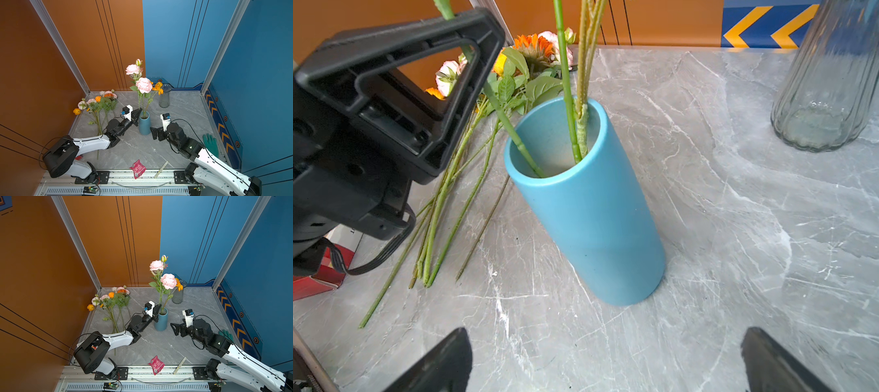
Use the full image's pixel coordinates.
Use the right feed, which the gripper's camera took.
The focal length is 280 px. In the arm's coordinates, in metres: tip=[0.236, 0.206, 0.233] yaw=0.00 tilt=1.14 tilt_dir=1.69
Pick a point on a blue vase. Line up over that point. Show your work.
Blue vase: at (596, 218)
Going straight down, the gripper lands at: (666, 385)
Gap right in the image ~ -0.018 m
Gap up in the image ~ 0.077 m
Image right, in the arm's axes = (cos(yaw), sin(yaw)) = (cos(0.00), sin(0.00)) = (1.000, 0.000)
Image up, in the arm's axes = (-sin(yaw), cos(yaw)) = (0.000, 1.000)
Move = gap right * image right + gap up * image up = -0.018 * (1.000, 0.000) + 0.077 * (0.000, 1.000) = (-0.018, 0.077) m
New position = tip + move = (0.236, 0.206) + (-0.018, 0.077) = (0.218, 0.283) m
Distance to move = sqrt((-0.018)**2 + 0.077**2) = 0.079 m
Lined up before moving (within 0.02 m)? 0.079 >= 0.02, so no
